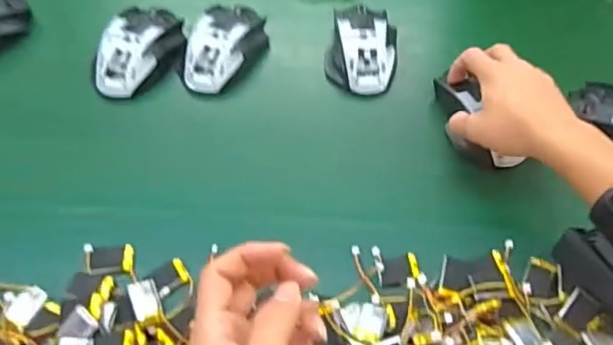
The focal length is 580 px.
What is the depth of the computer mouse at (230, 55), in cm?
60.8
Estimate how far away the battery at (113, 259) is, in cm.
46.3
